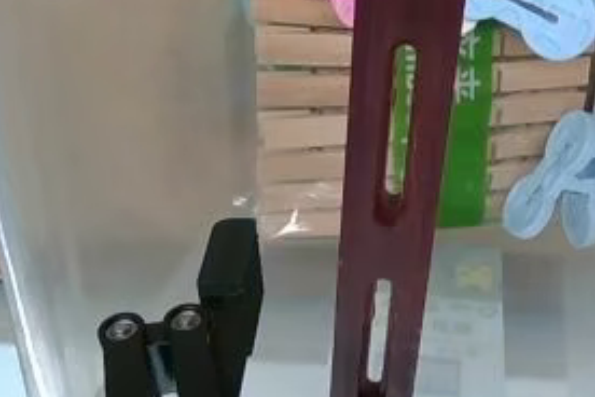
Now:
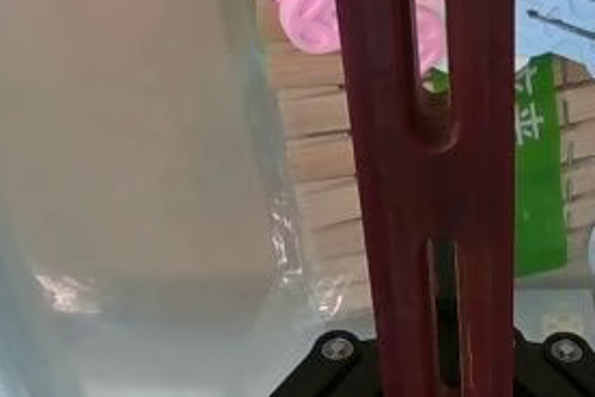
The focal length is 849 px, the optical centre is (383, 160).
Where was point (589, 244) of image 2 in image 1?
[504, 205]
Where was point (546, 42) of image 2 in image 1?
[492, 8]
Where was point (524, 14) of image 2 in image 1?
out of view
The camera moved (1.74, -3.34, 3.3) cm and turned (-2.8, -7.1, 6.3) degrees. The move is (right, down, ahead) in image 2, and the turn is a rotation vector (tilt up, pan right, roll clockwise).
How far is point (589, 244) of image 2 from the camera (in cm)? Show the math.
Match in image 1: (504, 205)
Lens distortion: small
With the camera's turn undone = (504, 205) rotated by (2.8, 7.1, -6.3) degrees = (616, 144)
Parallax in y = 144 − 244 = -100 px
Pixels from centre = 144 − 160 = -16 px
Depth = (focal length × move down − pixels from centre × move ahead) / parallax = (849 × (-3.34) − (-16) × 3.3) / (-100) = (-2835.66 − (-52.8)) / (-100) = -2782.86 / (-100) = 27.8 cm
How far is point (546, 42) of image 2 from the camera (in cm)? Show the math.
Match in image 1: (492, 8)
Lens distortion: small
With the camera's turn undone = (492, 8) rotated by (2.8, 7.1, -6.3) degrees = (582, -57)
Parallax in y = -57 − 42 = -99 px
Pixels from centre = -57 − 160 = -217 px
Depth = (focal length × move down − pixels from centre × move ahead) / parallax = (849 × (-3.34) − (-217) × 3.3) / (-99) = (-2835.66 − (-716.1)) / (-99) = -2119.56 / (-99) = 21.4 cm
